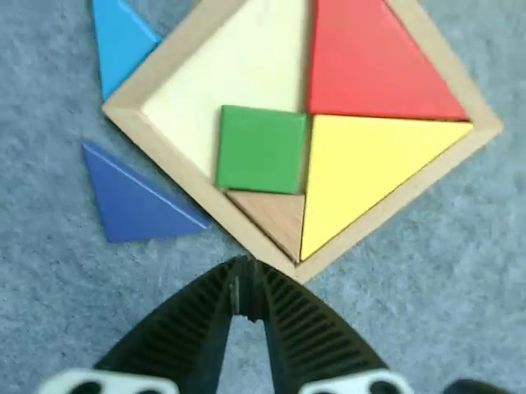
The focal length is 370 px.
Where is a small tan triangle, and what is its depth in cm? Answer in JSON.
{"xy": [276, 213], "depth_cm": 16.5}
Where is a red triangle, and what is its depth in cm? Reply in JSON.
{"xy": [370, 70], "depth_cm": 14.7}
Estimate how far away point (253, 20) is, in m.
0.15
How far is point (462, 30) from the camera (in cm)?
15.2
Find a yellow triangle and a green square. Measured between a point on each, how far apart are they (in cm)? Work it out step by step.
Yellow triangle: pixel (362, 156), depth ≈ 15.8 cm
Green square: pixel (260, 139), depth ≈ 15.4 cm
Difference in the image plane ≈ 4.4 cm
Depth difference = 15.8 - 15.4 = 0.4 cm
Straight-line distance = √(difference in the image plane² + depth difference²) = √(4.4² + 0.4²) = 4.4 cm
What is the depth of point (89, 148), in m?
0.15
